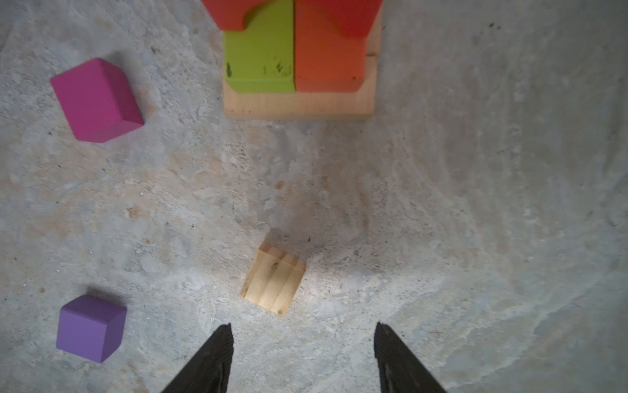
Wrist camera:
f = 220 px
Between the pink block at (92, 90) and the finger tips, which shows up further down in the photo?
The finger tips are further down in the photo.
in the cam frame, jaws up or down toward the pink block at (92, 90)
To aim directly at the pink block at (92, 90), the end effector must shift, in its own camera frame, up.
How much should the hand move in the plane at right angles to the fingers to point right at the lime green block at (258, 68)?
In the wrist camera view, aligning the jaws with the lime green block at (258, 68) takes a move of 1.7 centimeters left and 9.6 centimeters up.
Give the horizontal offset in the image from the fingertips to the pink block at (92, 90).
I need to move sideways to line up with the pink block at (92, 90), and the move is 10.5 centimeters left.
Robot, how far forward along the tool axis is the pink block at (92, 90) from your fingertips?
Counting only the direction the gripper points, the pink block at (92, 90) is ahead of the jaw tips by 6.5 centimeters.
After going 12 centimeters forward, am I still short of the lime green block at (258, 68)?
No
